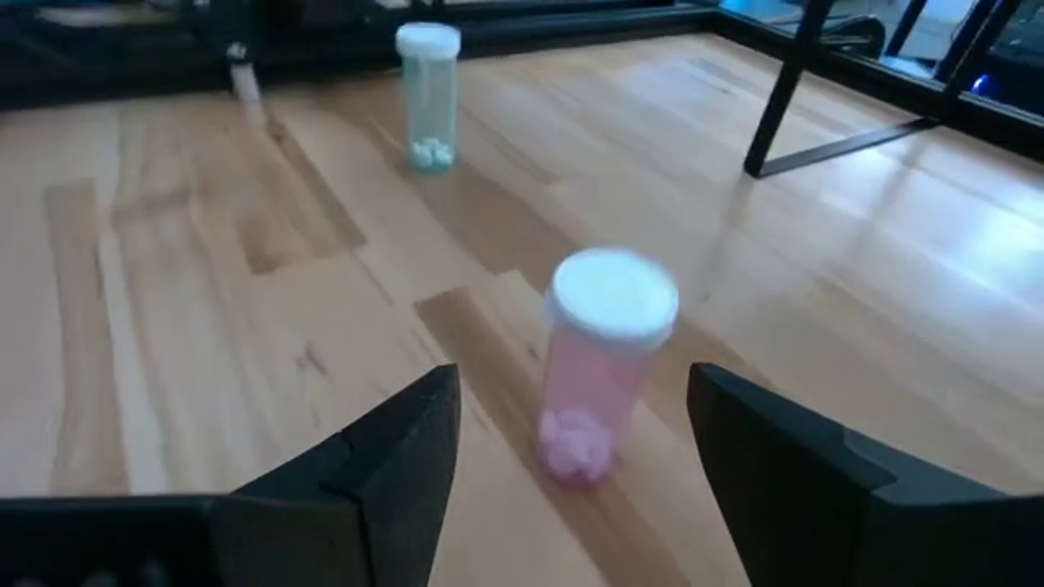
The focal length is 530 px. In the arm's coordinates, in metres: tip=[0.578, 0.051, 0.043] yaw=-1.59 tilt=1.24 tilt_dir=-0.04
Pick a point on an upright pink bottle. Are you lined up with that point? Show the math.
Upright pink bottle: pixel (596, 383)
Going straight down, the gripper lands at: (583, 382)
Offset right in the image ~ 0.004 m
Offset up in the image ~ 0.004 m
Image right, in the arm's axes = (cos(yaw), sin(yaw)) = (cos(-1.59), sin(-1.59)) = (-0.019, -1.000)
Image up, in the arm's axes = (-sin(yaw), cos(yaw)) = (1.000, -0.019)
Move = offset right * image right + offset up * image up = 0.004 * (-0.019, -1.000) + 0.004 * (1.000, -0.019) = (0.004, -0.004) m
Goal = tip + move = (0.578, 0.051) + (0.004, -0.004) = (0.582, 0.047) m
Distance to move = sqrt(0.004**2 + (-0.004)**2) = 0.006 m
Lined up (within 0.02 m)? 0.006 < 0.02, so yes
